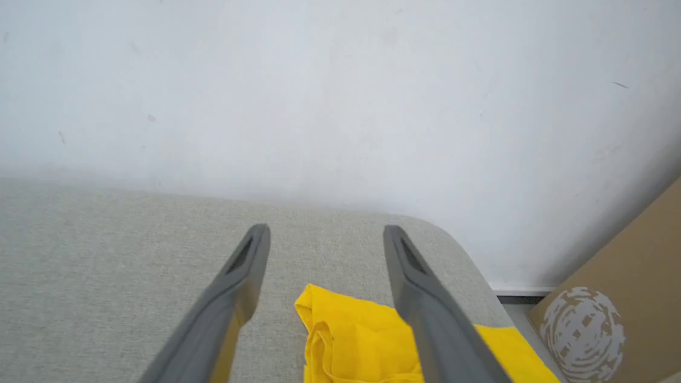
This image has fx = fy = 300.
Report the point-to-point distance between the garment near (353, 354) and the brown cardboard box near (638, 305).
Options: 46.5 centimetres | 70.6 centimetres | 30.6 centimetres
70.6 centimetres

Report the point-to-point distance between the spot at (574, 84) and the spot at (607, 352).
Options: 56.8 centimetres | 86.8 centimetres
56.8 centimetres

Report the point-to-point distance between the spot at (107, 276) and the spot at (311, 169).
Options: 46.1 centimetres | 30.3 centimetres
30.3 centimetres

